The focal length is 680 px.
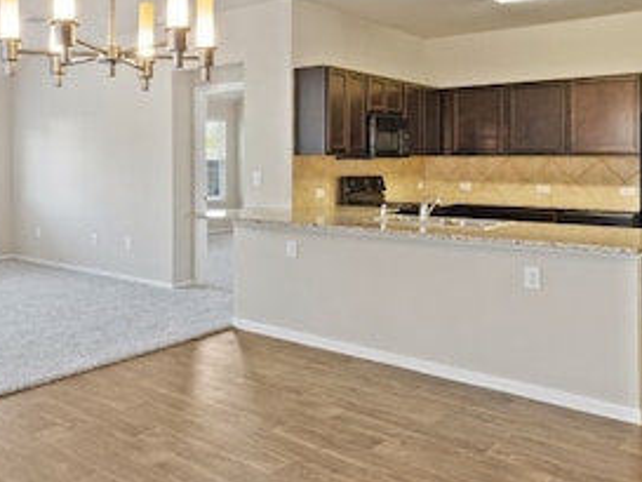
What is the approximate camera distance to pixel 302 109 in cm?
569

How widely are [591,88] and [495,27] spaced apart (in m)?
1.08

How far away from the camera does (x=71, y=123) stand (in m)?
7.67

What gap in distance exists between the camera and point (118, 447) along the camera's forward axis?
3160mm

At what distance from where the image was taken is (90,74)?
24.1 ft

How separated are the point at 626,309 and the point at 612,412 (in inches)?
21.5

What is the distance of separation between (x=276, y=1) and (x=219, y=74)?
1329mm

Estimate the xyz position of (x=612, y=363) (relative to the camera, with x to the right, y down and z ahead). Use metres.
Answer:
(1.46, 0.61, 3.97)

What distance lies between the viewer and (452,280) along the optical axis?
4417 mm

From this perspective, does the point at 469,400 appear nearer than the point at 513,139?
Yes

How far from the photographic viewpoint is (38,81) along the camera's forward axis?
26.1ft

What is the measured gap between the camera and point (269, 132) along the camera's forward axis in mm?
5885

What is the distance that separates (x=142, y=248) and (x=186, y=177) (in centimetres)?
93

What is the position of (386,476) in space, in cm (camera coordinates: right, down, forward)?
(24, 98, 309)

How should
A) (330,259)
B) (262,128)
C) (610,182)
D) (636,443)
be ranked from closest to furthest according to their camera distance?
(636,443) < (330,259) < (262,128) < (610,182)

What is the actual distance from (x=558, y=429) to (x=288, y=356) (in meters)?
1.70

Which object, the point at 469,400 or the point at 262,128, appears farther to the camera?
the point at 262,128

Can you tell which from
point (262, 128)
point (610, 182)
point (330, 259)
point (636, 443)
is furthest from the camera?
point (610, 182)

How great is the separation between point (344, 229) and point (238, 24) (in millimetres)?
2376

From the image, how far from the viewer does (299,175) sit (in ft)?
19.4

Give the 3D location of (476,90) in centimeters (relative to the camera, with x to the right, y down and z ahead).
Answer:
(152, -157, 723)

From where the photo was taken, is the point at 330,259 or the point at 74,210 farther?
the point at 74,210

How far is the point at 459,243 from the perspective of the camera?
4.35 m
